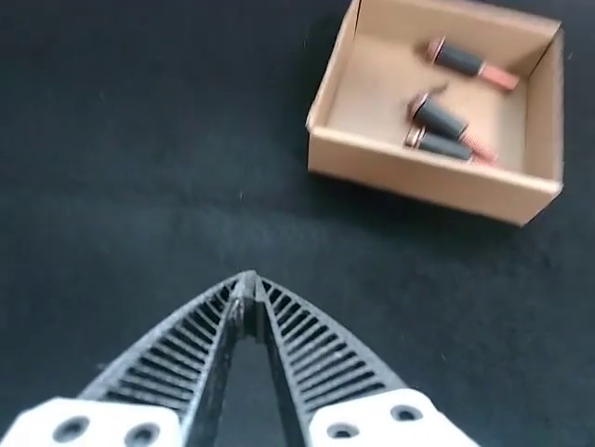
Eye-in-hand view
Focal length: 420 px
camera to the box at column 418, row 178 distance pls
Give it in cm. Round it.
27 centimeters

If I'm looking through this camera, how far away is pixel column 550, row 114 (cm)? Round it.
29 centimeters

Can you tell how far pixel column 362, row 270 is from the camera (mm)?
253 millimeters

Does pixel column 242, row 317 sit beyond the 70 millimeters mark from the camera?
yes

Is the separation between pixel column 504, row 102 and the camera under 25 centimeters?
no

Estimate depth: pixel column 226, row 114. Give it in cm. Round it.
31 centimeters

